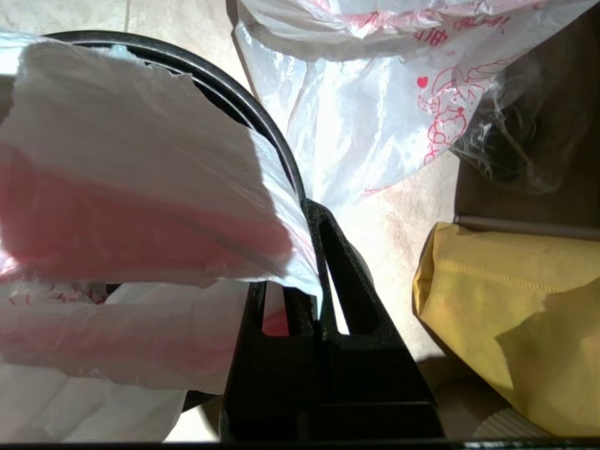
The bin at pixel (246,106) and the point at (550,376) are forty-nine centimetres apart.
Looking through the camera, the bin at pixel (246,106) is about twenty-four centimetres away.
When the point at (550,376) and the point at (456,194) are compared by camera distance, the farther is the point at (456,194).
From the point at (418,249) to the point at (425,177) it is eleven centimetres.
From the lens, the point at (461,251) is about fifty-eight centimetres away.
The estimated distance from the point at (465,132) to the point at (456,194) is ten centimetres.
